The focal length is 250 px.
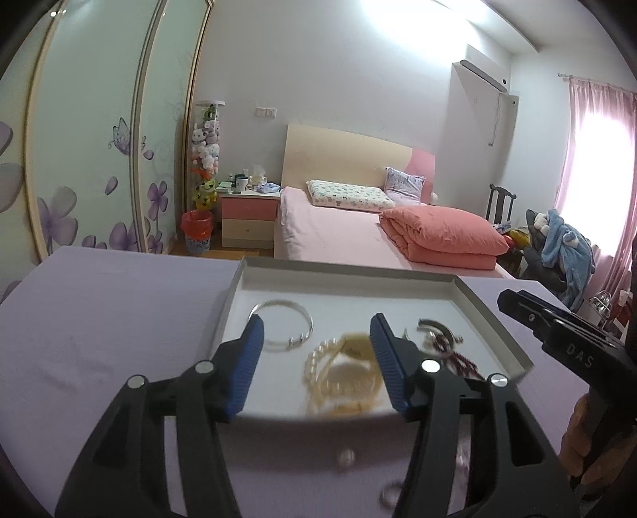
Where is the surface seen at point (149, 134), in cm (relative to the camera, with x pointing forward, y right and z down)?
(106.3, -100.8, -74.9)

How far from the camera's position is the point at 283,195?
182.1 cm

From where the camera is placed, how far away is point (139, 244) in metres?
1.20

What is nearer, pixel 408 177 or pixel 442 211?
pixel 442 211

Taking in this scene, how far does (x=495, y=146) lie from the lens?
214.1 centimetres

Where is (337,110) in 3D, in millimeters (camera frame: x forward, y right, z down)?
(1810, 168, -1276)

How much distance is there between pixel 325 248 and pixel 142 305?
95.5cm

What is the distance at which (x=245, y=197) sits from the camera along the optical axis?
171.4 cm

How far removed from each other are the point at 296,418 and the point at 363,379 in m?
0.09

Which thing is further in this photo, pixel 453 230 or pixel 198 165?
pixel 198 165

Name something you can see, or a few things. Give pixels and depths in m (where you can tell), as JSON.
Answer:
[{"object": "pearl bead", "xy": [345, 458], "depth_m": 0.130}, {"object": "thin silver bangle", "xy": [289, 325]}, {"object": "yellow hair clip", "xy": [342, 375], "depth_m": 0.198}, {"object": "ring", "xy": [388, 496]}, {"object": "silver cuff", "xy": [434, 325], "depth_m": 0.266}, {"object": "white tray", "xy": [482, 311], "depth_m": 0.279}]

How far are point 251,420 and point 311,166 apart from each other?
2027mm

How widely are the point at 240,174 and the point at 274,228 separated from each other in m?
0.57

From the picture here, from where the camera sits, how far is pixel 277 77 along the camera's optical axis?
62.61 inches

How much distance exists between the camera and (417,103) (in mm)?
1842

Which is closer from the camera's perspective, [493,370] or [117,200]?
[493,370]

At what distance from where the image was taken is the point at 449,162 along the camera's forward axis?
2.17 metres

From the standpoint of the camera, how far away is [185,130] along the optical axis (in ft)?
5.20
